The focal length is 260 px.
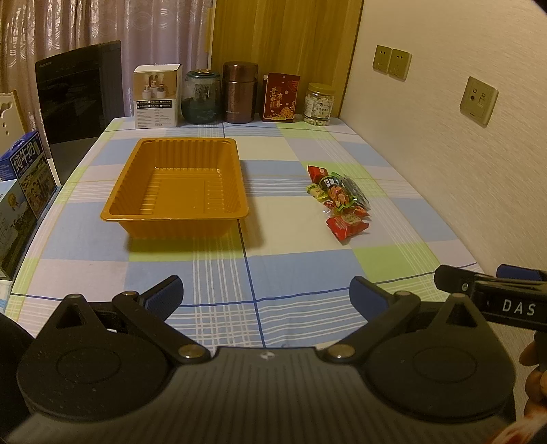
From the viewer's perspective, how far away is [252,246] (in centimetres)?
38.6

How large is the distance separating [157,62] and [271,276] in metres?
1.588

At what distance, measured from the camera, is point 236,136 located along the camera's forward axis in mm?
695

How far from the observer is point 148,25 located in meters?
1.124

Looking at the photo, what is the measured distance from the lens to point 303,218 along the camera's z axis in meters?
0.452

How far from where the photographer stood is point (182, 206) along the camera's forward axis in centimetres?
43.9

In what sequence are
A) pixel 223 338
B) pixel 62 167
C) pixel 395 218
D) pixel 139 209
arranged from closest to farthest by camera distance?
pixel 223 338, pixel 139 209, pixel 395 218, pixel 62 167

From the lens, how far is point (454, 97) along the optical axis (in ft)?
1.365

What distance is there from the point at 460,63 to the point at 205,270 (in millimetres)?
669

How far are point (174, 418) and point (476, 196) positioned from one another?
59.7 centimetres

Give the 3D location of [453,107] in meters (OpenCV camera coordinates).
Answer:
(0.428, -0.248, 0.429)

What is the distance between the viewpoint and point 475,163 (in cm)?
39.8

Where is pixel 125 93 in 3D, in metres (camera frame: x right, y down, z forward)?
(-0.908, -0.795, 1.340)

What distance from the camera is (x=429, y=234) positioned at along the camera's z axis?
0.455 meters

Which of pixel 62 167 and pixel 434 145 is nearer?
pixel 434 145

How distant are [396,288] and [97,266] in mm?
448

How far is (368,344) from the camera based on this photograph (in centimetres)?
6.1

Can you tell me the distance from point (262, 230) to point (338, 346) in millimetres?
357

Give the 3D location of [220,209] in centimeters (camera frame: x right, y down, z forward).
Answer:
(-8.1, -1.2, 44.8)

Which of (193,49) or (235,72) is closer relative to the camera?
(235,72)

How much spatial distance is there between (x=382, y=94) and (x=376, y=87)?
1.46 inches

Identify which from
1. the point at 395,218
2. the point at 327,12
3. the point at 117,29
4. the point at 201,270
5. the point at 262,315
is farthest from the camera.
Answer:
the point at 117,29

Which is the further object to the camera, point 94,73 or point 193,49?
point 193,49
